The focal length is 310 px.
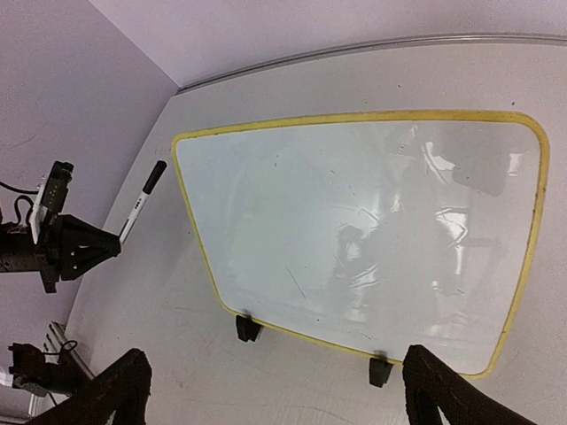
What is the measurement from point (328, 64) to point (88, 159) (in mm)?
592

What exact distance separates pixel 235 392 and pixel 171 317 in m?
0.162

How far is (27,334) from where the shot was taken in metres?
0.530

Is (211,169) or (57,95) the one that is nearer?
(211,169)

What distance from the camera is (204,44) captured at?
64.8cm

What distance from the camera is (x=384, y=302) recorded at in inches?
8.57

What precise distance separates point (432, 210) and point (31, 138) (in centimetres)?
75.5

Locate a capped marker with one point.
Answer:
[142, 202]

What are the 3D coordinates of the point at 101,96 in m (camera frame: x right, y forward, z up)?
(-0.445, 0.649, 0.294)

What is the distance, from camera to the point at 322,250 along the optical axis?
230 millimetres

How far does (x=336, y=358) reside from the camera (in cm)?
28.7

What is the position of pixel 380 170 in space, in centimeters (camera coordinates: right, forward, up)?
(6.3, 17.7, 2.6)

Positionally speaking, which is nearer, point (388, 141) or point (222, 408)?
point (388, 141)

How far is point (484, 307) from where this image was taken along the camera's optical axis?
0.171 m

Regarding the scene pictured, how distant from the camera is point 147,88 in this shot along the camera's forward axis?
0.755m

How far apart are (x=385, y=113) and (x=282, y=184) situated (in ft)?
0.307

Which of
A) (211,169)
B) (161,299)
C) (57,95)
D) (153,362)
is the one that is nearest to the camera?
(211,169)

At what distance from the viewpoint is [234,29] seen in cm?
58.1
